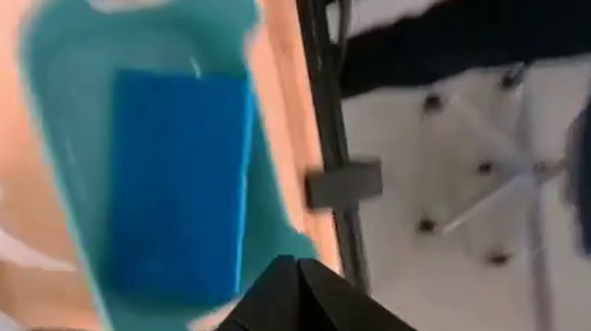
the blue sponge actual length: 4 inches
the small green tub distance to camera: 9 inches
